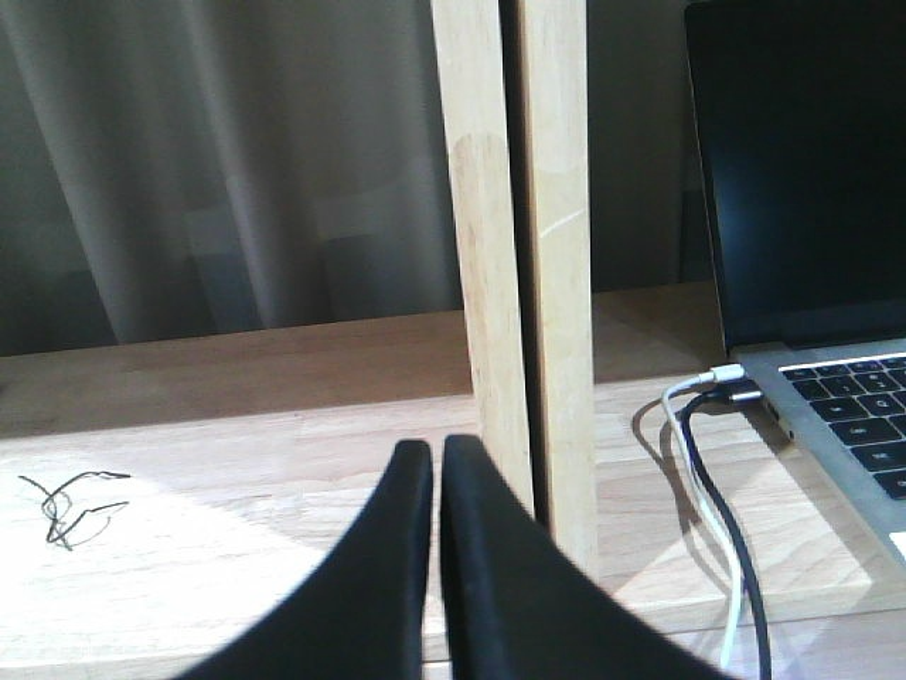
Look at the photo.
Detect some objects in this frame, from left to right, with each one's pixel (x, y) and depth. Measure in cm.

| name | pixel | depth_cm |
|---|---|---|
| gray curtain | [58, 289] | 66.2 |
| wooden post | [467, 40] | 19.6 |
| wooden post | [551, 37] | 19.6 |
| silver laptop | [800, 105] | 43.5 |

